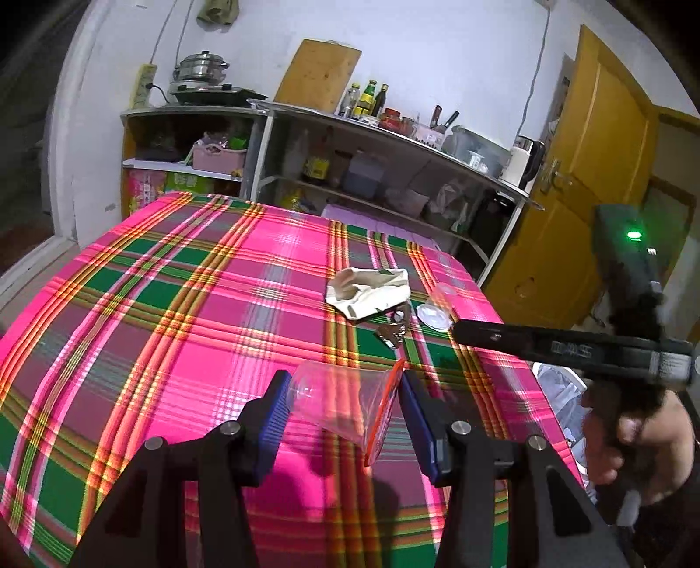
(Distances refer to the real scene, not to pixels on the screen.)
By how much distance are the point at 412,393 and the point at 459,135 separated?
1.24 meters

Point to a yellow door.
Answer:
(591, 175)

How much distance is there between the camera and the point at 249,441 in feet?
0.23

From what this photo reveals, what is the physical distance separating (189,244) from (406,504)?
0.34m

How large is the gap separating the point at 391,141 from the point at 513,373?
0.89 m

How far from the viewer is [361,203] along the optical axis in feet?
3.97

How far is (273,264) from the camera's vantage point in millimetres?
301

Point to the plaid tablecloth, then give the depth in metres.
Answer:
[175, 315], 0.196 metres

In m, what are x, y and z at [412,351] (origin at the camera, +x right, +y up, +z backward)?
(0.063, -0.044, -0.252)

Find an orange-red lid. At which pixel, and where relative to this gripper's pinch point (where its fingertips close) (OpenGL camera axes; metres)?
(384, 414), offset (0.016, -0.010, 0.028)

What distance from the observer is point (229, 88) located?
26.66 inches

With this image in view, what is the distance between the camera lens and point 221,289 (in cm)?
24.0

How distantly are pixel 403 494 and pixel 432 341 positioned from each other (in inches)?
6.68

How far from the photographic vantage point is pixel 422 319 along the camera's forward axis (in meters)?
0.30

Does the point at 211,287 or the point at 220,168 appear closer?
the point at 211,287

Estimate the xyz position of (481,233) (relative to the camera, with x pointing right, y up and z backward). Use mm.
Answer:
(676, 363, -1198)

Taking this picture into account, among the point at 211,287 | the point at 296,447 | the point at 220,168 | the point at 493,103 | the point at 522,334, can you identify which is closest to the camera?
the point at 522,334

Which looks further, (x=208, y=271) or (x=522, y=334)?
(x=208, y=271)

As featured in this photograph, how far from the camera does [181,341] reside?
17.9cm

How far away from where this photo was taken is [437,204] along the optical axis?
3.767 feet
